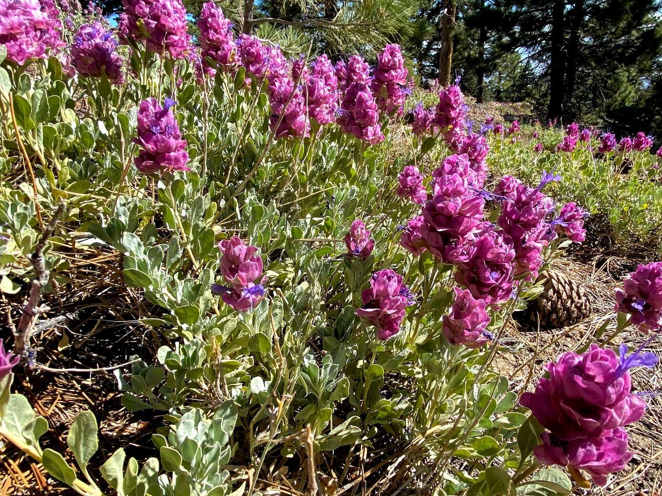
Can you estimate how wide the fuzzy leaf at [83, 438] actually is?
1.8 cm
At what distance from the camera does the pine cone at [559, 302] appear?
89.5 cm
Check whether the width of the pine cone at [559, 302] is under 13 cm. Answer yes or no.
yes
What is the direct line distance between the pine cone at [559, 302] and the fuzzy leaf at [83, 438]?
71.8 cm
